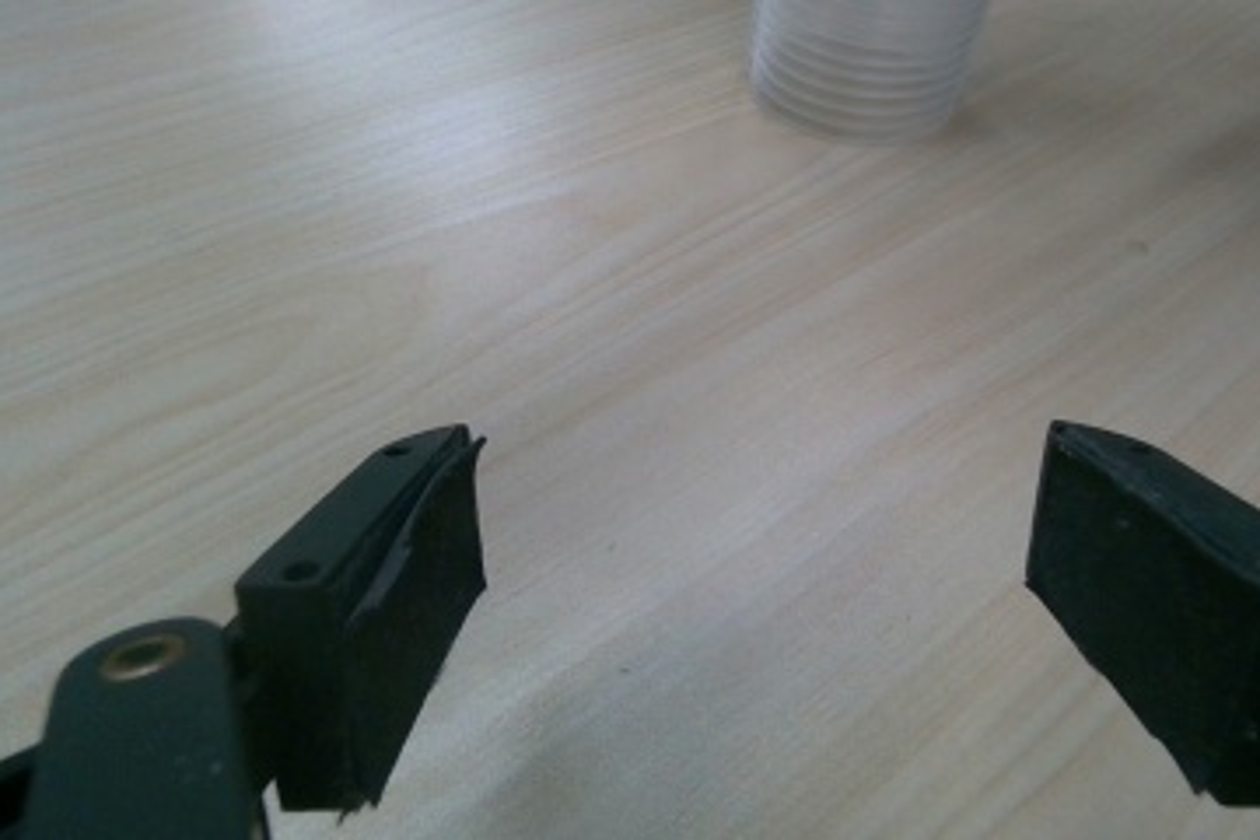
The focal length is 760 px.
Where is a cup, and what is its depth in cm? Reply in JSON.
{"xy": [859, 61], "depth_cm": 22.1}
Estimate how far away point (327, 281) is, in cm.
19.2
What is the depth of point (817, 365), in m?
0.18
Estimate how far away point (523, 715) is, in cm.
13.4
